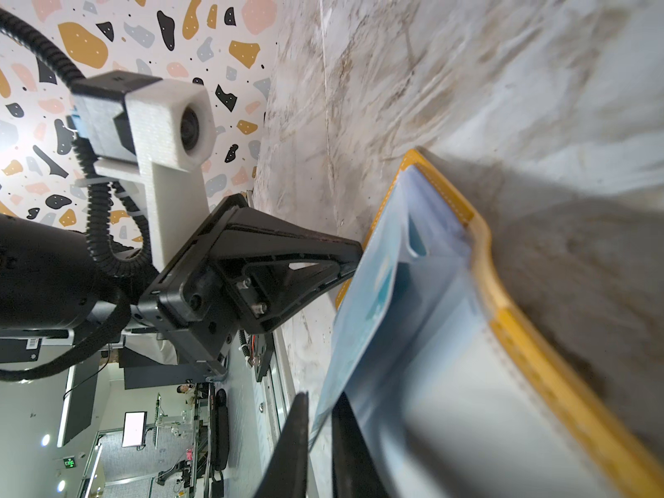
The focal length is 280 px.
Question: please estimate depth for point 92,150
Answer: 12.7 centimeters.

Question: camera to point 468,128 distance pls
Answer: Depth: 10.8 centimeters.

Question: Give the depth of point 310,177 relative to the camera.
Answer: About 26.0 centimeters.

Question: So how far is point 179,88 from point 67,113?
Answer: ~56.6 centimeters

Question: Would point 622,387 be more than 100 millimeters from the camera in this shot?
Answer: nope

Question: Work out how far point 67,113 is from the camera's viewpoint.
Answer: Its depth is about 47.5 centimeters.

